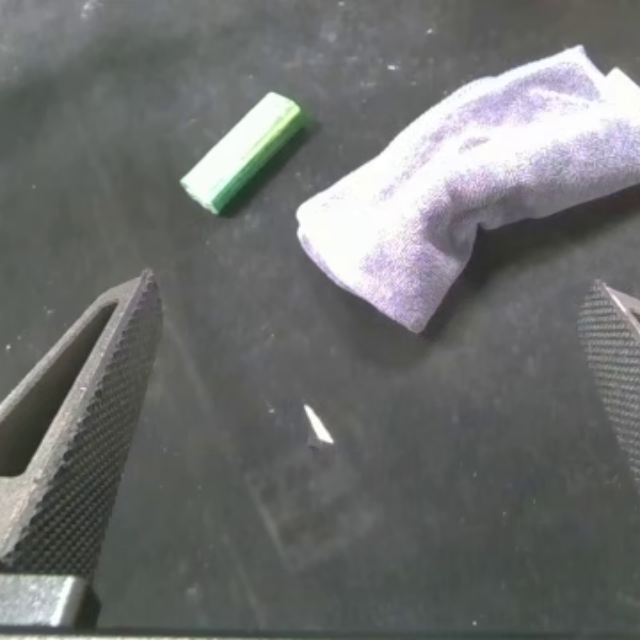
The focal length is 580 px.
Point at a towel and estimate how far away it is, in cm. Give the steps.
Position in the image: (534, 143)
Edge pixels: (333, 280), (613, 94)
Size in the image = √((613 - 333)² + (280 - 94)²) = 336 px
Real size ≈ 16.3 cm
Depth = focal length × real size / size in the image = 580 × 16.3 / 336 = 28.1 cm
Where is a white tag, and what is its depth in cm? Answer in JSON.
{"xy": [624, 82], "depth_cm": 30.9}
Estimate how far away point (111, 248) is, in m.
0.358
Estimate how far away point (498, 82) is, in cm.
29.1
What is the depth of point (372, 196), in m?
0.286
